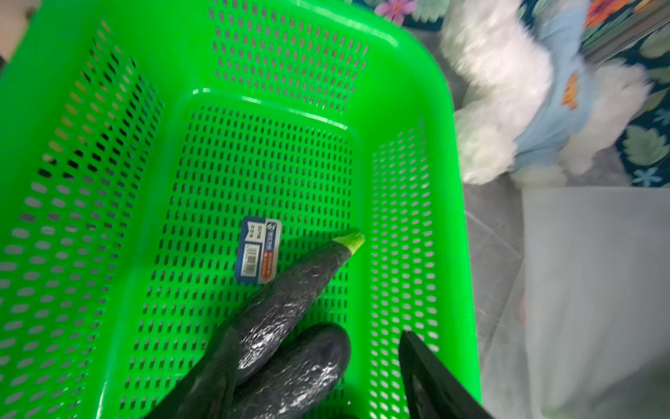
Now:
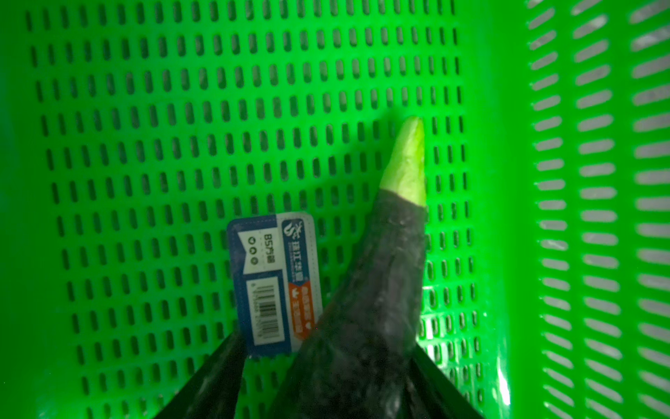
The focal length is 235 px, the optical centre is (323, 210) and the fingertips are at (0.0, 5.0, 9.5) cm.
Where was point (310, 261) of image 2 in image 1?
[276, 242]
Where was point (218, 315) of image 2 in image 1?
[227, 257]
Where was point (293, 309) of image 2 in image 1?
[263, 262]
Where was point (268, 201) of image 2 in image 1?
[263, 212]
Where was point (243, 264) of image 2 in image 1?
[245, 236]
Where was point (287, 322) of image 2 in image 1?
[259, 267]
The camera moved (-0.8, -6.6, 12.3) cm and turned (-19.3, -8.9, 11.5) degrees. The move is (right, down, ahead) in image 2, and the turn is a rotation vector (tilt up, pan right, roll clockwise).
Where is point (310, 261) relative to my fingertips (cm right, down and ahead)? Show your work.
Same point in image 1: (276, 242)
Lens distortion: small
Without the rotation = (276, 242) rotated by (19.3, 8.9, -11.5) degrees = (312, 168)
Parallax in y = 168 - 261 = -93 px
Pixels from centre = 168 - 210 = -42 px
Depth = (focal length * move down - pixels from centre * move ahead) / parallax = (235 * (-6.6) - (-42) * 12.3) / (-93) = (-1551 - (-516.6)) / (-93) = -1034.4 / (-93) = 11.1 cm
Right of the camera = (x - centre x) * depth / focal length = (310 - 323) * 11.1 / 235 = -0.6 cm
Down from the camera = (y - centre y) * depth / focal length = (261 - 210) * 11.1 / 235 = 2.4 cm
From the fingertips = (right, down, depth) - fingertips = (-0.6, 2.4, 11.1) - (0.0, 5.0, 9.5) = (-0.6, -2.6, 1.6) cm
If I closed now, would that point be between the fingertips? no
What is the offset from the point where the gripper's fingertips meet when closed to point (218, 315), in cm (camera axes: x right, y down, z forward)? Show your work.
Same point in image 1: (227, 257)
Lens distortion: small
Without the rotation = (227, 257) rotated by (19.3, 8.9, -11.5) degrees = (272, 191)
Parallax in y = 191 - 315 = -124 px
Pixels from centre = 191 - 210 = -19 px
Depth = (focal length * move down - pixels from centre * move ahead) / parallax = (235 * (-6.6) - (-19) * 12.3) / (-124) = (-1551 - (-233.7)) / (-124) = -1317.3 / (-124) = 10.6 cm
Right of the camera ~ -4.7 cm
Down from the camera ~ 4.4 cm
From the fingertips = (right, down, depth) - fingertips = (-4.7, 4.4, 10.6) - (0.0, 5.0, 9.5) = (-4.7, -0.6, 1.1) cm
If I closed now, would that point be between the fingertips? maybe
